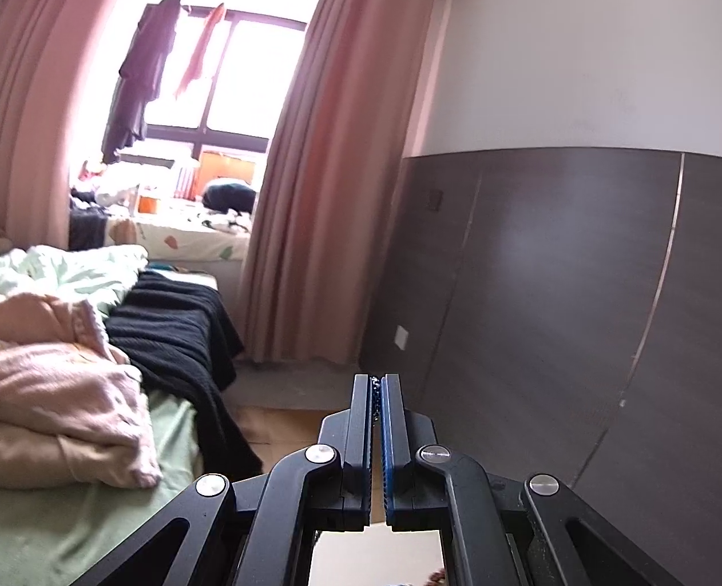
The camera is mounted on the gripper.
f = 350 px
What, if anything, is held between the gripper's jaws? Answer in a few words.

Nothing

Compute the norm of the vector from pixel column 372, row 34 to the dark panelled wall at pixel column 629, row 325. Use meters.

1.63 meters

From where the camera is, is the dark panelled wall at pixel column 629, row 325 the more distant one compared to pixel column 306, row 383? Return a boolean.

false

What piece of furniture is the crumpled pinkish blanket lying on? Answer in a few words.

The bed

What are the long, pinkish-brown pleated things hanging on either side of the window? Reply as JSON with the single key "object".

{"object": "curtains"}

